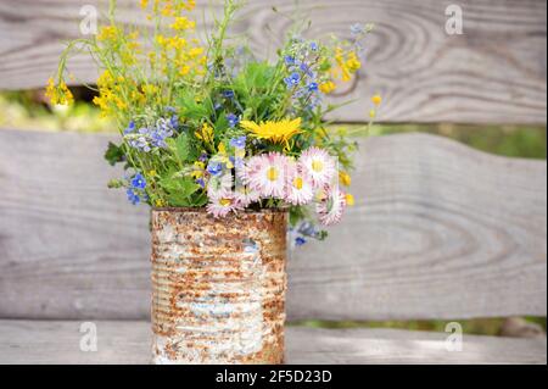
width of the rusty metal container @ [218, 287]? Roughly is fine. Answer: 10 cm.
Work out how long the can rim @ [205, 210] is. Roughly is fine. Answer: 10 cm.
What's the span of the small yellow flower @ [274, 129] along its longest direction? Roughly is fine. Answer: 4 cm.
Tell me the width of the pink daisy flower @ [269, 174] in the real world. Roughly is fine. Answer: 3 cm.
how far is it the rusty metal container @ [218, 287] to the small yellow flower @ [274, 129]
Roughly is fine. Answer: 12 cm.
